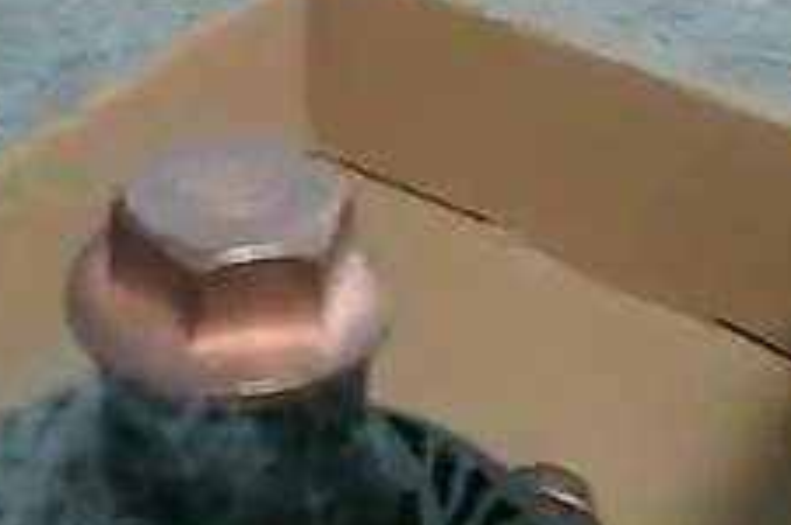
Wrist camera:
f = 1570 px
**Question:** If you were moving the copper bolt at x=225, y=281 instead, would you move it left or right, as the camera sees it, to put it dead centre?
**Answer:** Right

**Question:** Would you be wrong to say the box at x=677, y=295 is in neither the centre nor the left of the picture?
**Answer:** No

